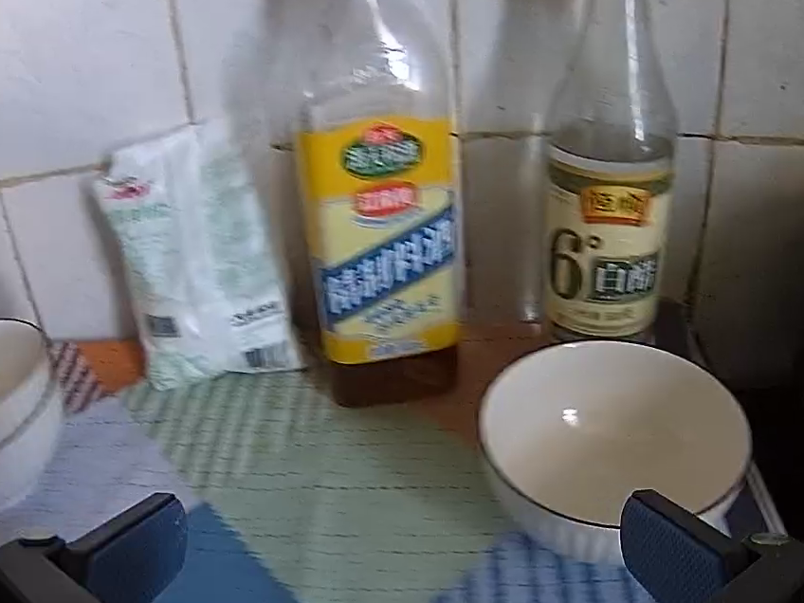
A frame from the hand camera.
Q: Which way, up or down in the image, would the white packet have to slide to end up at the smaller ribbed white bowl at (583, 426)?
(A) up (B) down
A: B
Q: Imagine someone sliding the oil bottle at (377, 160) over to the smaller ribbed white bowl at (583, 426). Right or left, in the image?
(A) right (B) left
A: A
Q: If the white packet stays put, which way does the smaller ribbed white bowl at (583, 426) go to reach it, right or left?
(A) right (B) left
A: B
Q: Considering only the vertical axis of the image, is the oil bottle down or up from the smaller ribbed white bowl at (583, 426)?
(A) down (B) up
A: B
